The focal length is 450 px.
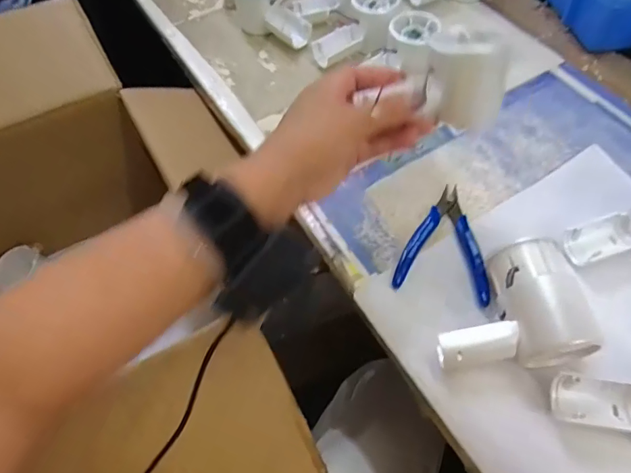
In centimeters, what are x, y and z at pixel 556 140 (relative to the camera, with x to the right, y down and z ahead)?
(25.0, -10.0, 47.0)

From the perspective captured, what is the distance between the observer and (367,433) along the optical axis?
516 mm

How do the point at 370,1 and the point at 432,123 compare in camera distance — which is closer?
the point at 432,123

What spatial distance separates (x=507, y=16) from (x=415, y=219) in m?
0.351

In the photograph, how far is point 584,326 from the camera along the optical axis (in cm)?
32.2

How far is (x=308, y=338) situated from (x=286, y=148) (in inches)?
22.14

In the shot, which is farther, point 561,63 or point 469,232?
point 561,63

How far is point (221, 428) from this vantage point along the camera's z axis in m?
0.366

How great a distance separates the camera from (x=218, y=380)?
367 mm

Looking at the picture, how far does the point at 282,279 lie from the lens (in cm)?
77.7

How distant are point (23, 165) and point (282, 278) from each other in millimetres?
408

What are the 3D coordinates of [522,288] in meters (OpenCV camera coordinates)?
(0.154, 0.039, 0.335)

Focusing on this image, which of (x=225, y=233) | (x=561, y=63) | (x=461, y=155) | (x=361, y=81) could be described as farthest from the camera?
(x=561, y=63)

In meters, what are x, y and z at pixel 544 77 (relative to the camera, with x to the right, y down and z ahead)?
(0.264, -0.184, 0.522)

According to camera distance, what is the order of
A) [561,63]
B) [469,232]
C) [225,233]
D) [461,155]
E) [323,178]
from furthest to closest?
[561,63] → [461,155] → [469,232] → [323,178] → [225,233]

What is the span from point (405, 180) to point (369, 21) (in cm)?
21.2

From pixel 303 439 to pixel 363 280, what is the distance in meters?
0.142

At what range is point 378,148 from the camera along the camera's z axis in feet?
1.127

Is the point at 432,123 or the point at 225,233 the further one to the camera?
the point at 432,123

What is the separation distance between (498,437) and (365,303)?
139mm

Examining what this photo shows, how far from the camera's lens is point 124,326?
0.265 m

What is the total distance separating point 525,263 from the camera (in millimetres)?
339

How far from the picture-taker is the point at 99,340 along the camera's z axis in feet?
0.847
